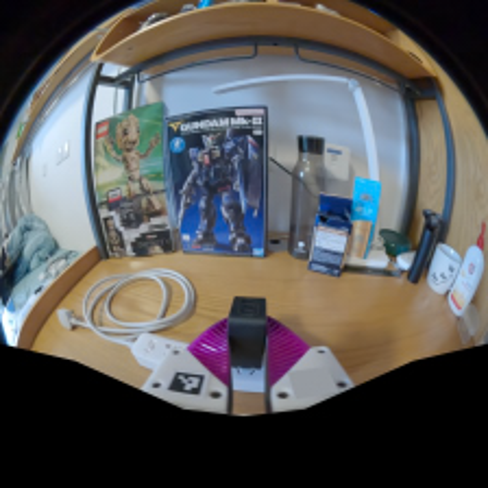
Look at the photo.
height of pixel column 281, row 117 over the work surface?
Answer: 0.320 m
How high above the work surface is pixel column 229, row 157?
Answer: 0.209 m
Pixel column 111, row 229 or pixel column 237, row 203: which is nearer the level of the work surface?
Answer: Pixel column 111, row 229
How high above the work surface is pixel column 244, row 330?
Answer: 0.110 m
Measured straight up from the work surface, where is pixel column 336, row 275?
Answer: 0.000 m
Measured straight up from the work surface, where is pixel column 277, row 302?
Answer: 0.000 m
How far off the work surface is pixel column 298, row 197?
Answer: 0.133 m
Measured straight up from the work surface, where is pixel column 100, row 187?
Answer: 0.186 m
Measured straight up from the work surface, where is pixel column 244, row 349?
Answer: 0.092 m
